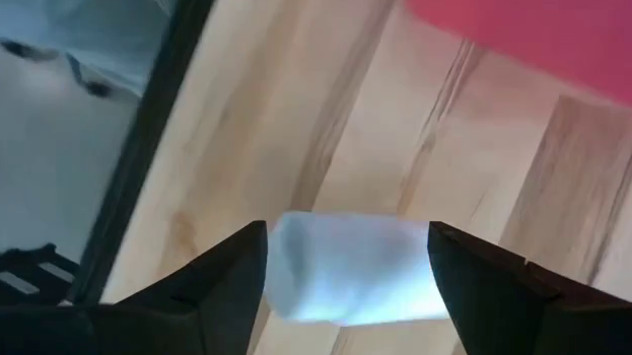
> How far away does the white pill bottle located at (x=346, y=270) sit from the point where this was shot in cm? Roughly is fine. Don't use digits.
thirteen centimetres
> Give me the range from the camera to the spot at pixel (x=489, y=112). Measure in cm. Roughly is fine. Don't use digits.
fifteen centimetres
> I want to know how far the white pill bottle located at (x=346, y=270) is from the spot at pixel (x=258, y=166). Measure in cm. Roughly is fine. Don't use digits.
seven centimetres
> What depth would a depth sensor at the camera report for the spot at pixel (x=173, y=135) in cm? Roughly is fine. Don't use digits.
eighteen centimetres
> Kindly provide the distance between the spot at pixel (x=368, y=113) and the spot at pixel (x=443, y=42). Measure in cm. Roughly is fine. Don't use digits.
five centimetres
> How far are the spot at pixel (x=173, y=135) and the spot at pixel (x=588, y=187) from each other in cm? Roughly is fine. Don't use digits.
twenty-one centimetres
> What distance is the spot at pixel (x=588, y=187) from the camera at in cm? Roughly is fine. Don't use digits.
fourteen centimetres
